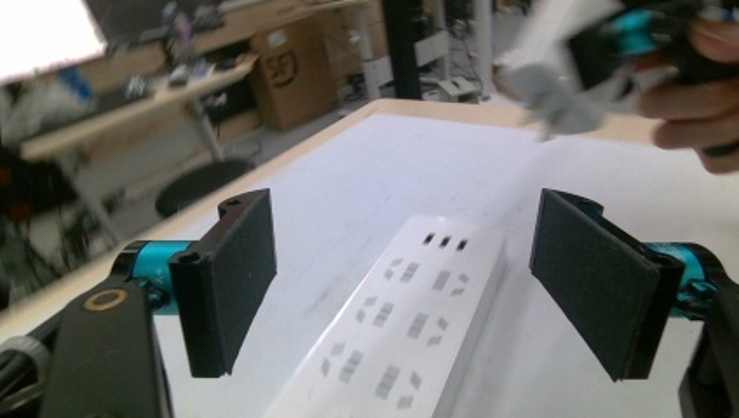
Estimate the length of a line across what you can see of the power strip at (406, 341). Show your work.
Actual span ≈ 9.0 cm
Edges: (348, 300), (460, 380)
Span in pixels = √((460 − 348)² + (380 − 300)²) = 138 px
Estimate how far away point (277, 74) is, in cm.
243.8
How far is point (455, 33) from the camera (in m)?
2.911
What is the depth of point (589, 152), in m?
0.425
